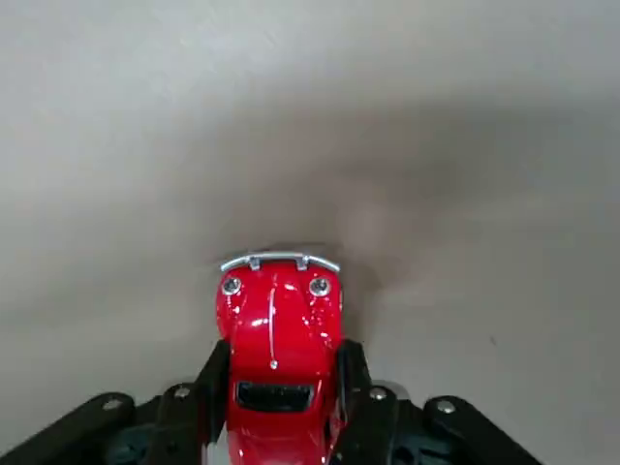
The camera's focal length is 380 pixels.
Find a red toy car and give the pixel. Write "N/A" for anything that's not in the picture.
<276, 319>

Determine whether point <408, 74> is positioned at a distance of less than 300mm from the camera. Yes or no?
Yes

Depth estimate for point <228, 182>, please.
142mm

